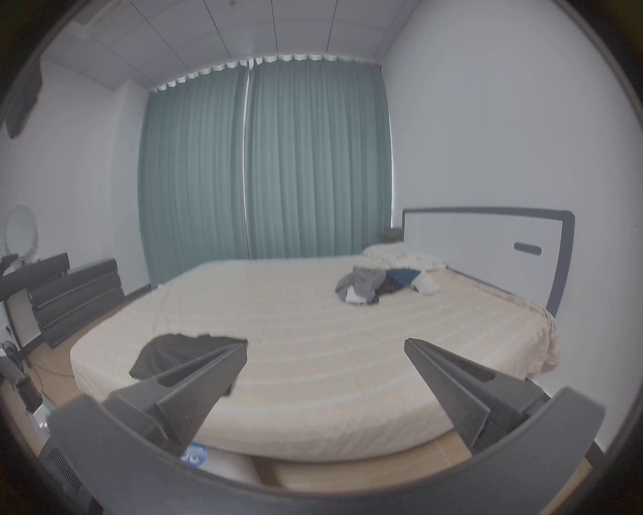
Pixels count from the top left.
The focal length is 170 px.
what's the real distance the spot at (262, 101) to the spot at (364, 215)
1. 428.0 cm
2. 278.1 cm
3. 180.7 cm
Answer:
3
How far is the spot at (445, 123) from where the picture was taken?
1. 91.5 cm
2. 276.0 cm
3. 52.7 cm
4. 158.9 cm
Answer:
1
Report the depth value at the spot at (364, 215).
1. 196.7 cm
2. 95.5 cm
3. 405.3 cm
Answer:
1
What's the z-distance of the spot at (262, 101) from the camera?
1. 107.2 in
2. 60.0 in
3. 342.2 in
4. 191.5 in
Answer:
2
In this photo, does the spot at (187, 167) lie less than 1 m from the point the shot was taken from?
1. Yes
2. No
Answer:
2
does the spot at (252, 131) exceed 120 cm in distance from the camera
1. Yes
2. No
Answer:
1
